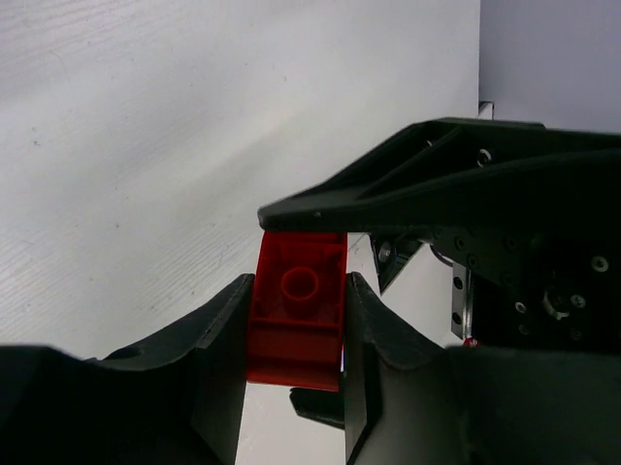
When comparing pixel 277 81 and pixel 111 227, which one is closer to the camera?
pixel 111 227

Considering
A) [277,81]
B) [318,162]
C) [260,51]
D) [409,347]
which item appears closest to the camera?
[409,347]

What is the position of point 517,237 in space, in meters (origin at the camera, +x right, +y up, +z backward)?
(0.074, 0.000, -0.131)

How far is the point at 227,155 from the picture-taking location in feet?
0.989

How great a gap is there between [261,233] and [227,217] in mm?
44

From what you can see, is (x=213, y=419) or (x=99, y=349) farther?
(x=99, y=349)

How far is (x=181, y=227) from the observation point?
290 mm

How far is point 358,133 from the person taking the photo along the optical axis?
41.7 centimetres

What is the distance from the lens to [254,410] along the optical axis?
1.382ft

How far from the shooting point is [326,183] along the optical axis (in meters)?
0.146

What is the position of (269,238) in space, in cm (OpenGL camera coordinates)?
(-1.4, 0.0, -13.9)

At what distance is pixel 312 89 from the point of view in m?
0.349

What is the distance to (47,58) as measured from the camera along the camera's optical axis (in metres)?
0.201

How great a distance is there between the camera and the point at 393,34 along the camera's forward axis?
414 millimetres

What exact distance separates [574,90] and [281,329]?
667 millimetres

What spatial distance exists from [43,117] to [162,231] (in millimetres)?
102

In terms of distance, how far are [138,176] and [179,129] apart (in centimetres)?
4.4

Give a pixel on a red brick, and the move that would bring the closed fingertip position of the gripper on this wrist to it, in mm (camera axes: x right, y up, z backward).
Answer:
[299,305], offset (3, -5, 24)
